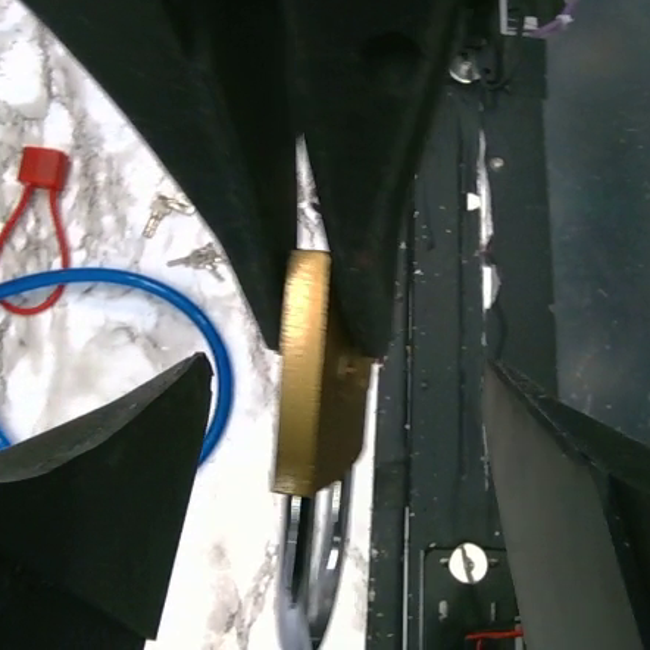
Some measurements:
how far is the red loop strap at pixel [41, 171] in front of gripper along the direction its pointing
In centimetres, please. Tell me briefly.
I'd say 30.8 cm.
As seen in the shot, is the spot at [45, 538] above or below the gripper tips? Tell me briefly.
In the shot, the spot at [45, 538] is below the gripper tips.
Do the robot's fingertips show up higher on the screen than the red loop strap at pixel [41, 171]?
No.
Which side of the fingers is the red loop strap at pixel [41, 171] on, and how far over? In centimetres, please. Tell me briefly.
It's 26.8 cm to the left.
